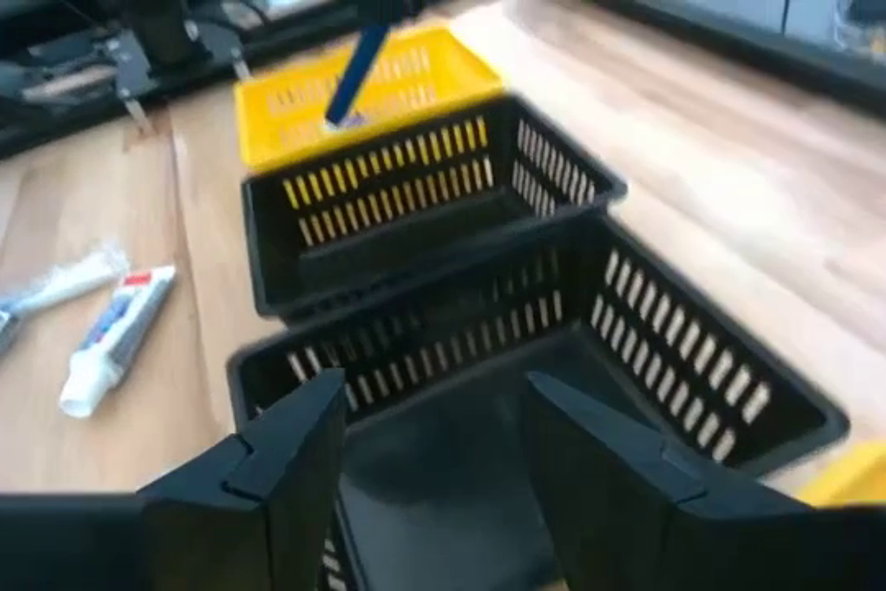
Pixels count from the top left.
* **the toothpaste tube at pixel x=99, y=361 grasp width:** 27 millimeters
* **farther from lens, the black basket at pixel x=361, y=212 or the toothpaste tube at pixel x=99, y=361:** the black basket
